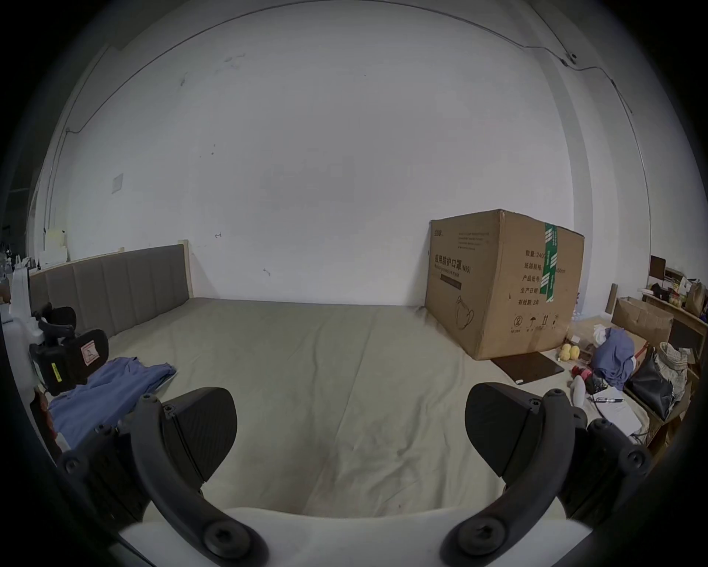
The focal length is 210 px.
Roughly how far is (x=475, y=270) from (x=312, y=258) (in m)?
0.80

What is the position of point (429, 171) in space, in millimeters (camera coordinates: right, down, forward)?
(419, -621, 1010)

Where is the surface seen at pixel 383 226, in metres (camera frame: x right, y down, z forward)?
(0.155, -0.307, 1.084)

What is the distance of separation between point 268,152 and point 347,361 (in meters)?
1.14

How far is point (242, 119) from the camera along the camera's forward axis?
0.90 metres

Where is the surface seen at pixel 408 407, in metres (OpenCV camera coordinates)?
(0.123, 0.279, 0.412)

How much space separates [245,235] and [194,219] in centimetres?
40.8

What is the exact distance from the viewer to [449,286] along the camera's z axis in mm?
856

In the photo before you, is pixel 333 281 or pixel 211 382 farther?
pixel 333 281

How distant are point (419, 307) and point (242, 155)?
1.36m

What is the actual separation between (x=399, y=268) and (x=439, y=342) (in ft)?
1.69

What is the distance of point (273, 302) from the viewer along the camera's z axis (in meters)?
1.12

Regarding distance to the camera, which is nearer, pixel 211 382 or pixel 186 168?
pixel 211 382

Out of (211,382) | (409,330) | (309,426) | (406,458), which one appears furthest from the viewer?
(409,330)

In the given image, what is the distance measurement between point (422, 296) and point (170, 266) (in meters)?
1.49

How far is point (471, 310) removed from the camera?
0.67m

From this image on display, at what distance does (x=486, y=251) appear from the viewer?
0.58 meters

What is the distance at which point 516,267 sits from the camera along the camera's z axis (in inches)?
20.75

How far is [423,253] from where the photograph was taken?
1.12 meters

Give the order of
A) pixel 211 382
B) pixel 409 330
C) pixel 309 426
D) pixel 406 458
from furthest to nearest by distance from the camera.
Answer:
pixel 409 330 > pixel 211 382 > pixel 309 426 > pixel 406 458

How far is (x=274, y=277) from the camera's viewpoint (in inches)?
44.65

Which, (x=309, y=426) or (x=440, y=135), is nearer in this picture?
(x=309, y=426)

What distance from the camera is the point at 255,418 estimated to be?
0.35 metres
